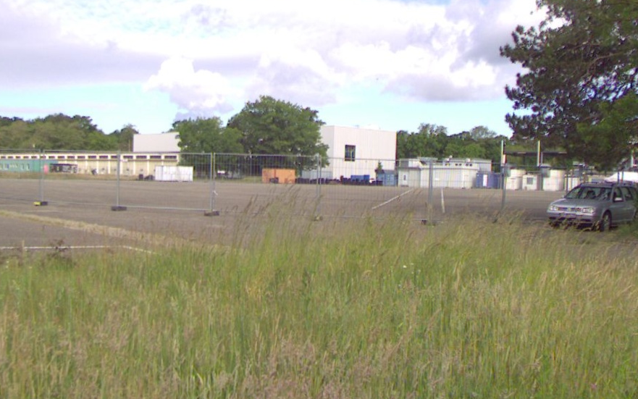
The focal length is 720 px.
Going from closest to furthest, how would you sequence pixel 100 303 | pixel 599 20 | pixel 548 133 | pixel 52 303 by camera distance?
1. pixel 52 303
2. pixel 100 303
3. pixel 599 20
4. pixel 548 133

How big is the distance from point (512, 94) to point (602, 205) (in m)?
8.46

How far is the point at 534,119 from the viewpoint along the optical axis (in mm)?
27538

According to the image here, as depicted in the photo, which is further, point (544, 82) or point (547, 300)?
point (544, 82)

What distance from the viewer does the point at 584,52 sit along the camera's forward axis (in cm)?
2745

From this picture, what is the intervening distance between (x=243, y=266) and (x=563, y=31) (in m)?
19.8

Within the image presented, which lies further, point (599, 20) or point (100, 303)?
point (599, 20)

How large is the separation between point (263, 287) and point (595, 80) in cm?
2822

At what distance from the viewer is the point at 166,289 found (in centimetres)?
597

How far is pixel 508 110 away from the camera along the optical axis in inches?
1104

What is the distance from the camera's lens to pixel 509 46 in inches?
1104

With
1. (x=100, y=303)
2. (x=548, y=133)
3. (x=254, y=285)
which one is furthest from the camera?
(x=548, y=133)

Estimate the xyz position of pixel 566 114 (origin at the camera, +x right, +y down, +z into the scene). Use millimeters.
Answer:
(10635, -3558, 32462)

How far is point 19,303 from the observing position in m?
4.90

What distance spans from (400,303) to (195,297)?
1.85m

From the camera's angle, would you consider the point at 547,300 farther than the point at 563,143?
No

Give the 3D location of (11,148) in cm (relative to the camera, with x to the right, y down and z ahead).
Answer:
(-1175, -187, 2641)

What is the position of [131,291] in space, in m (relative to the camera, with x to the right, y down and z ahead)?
(-1.52, 0.71, 5.68)

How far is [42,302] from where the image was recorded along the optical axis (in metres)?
4.98

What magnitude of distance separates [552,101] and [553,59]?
173 centimetres

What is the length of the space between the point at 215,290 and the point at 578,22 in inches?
816

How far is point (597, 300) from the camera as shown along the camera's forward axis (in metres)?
5.26

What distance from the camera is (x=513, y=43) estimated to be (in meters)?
28.4
